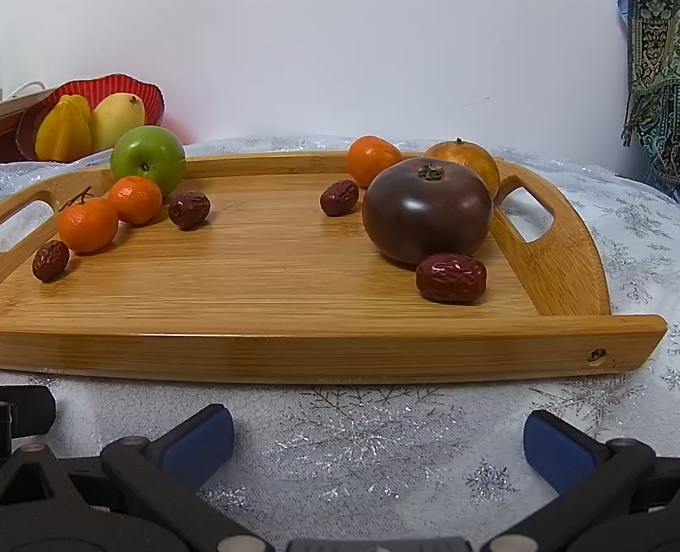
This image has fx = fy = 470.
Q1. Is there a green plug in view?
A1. no

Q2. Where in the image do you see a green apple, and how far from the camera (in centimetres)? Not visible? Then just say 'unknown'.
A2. (147, 155), 30.3 cm

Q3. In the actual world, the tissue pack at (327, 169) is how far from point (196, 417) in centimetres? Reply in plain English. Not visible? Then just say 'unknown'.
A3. unknown

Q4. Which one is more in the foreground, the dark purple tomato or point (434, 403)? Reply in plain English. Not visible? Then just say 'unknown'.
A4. It looks like point (434, 403) is nearer.

